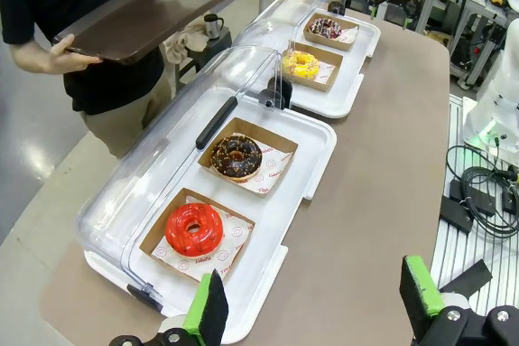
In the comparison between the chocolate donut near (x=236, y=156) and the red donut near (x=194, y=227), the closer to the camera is the red donut.
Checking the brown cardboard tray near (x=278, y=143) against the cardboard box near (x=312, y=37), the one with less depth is the brown cardboard tray.
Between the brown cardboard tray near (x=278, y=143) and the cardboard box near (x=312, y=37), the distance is 0.391 m.
